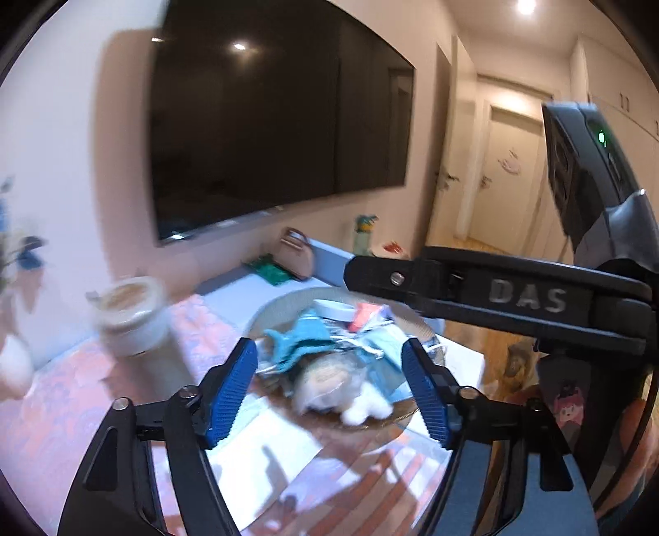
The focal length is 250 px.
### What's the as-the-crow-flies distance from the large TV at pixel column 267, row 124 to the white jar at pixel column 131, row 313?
approximately 16.1 inches

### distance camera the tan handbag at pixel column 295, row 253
approximately 22.5 inches

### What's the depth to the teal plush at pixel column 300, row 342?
approximately 10.2 inches

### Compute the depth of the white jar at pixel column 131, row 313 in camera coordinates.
approximately 5.5 inches

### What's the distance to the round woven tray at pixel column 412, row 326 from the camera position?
approximately 15.4 inches

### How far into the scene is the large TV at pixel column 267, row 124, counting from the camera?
approximately 16.0 inches

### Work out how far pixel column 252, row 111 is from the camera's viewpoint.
approximately 14.5 inches

